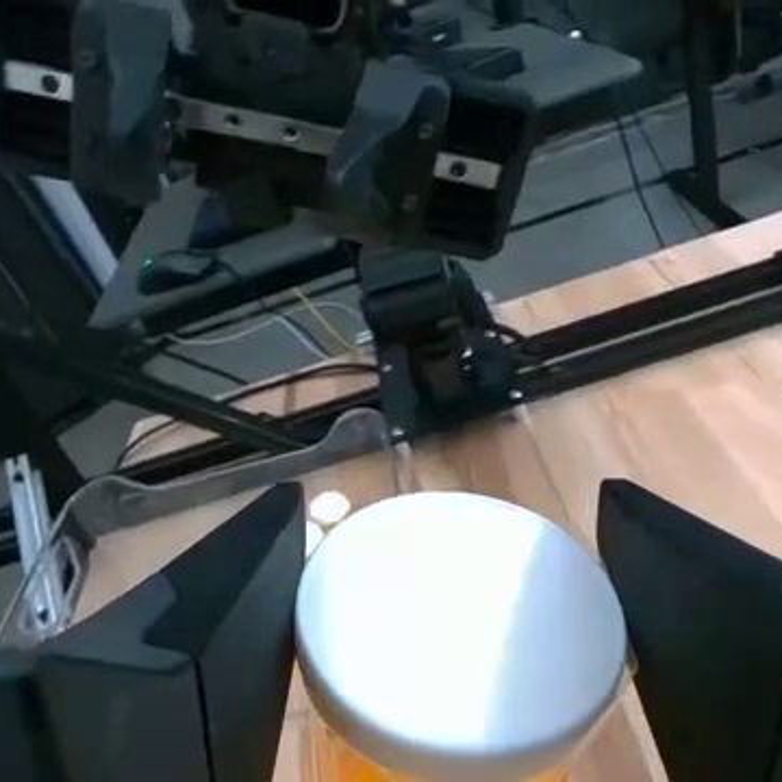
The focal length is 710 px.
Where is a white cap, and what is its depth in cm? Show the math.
Location: (459, 609)
Edge pixels: (298, 637), (624, 637)
Span in the image = 624 - 298 = 326 px
Actual span ≈ 4.1 cm
Distance from the camera = focal length × actual span / span in the image = 710 × 4.1 / 326 = 8.9 cm
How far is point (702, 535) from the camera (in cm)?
8.4
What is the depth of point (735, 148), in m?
2.97
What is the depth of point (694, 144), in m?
2.61
